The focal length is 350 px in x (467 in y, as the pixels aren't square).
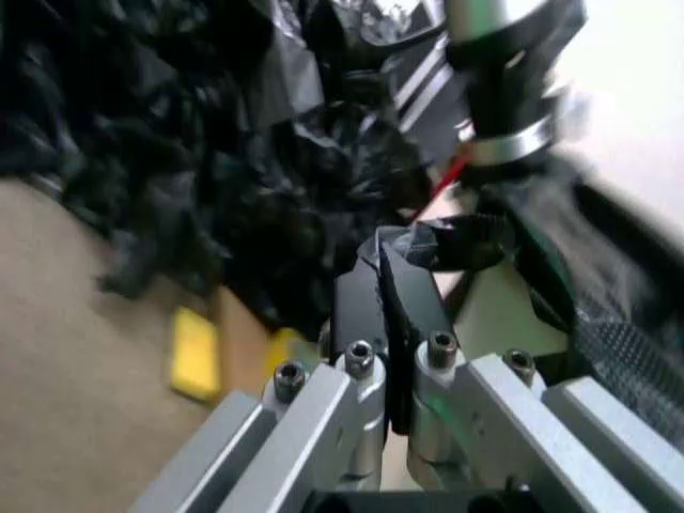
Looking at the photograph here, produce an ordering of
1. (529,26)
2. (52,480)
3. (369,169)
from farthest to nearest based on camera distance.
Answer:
(369,169) → (52,480) → (529,26)

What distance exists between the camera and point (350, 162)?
2.363 feet

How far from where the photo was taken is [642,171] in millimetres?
513

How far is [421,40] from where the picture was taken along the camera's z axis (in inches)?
39.62

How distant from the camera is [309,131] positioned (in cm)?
70.2

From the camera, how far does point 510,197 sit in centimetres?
19.6

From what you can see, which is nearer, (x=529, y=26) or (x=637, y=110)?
(x=529, y=26)

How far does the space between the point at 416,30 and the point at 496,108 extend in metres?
0.934

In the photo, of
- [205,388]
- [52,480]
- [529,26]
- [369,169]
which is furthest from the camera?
[369,169]

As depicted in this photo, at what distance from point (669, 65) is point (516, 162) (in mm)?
569

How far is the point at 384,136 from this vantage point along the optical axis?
789 mm

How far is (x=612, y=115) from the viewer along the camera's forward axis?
57.2 cm

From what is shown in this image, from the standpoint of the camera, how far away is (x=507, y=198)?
19.6 cm

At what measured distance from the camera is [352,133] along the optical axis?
2.458 feet

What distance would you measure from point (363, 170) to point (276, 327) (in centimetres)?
31.0

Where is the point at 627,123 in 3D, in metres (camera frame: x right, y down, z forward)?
(0.468, -0.166, 0.551)

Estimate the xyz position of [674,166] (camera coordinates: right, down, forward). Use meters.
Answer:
(0.483, -0.101, 0.489)

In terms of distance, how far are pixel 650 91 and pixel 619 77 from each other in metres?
0.054

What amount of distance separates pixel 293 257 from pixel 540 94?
0.538 meters

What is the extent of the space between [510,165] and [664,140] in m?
0.498

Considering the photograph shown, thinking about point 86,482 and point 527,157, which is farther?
point 86,482

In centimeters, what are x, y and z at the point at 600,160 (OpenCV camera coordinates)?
(42.8, -12.2, 55.8)
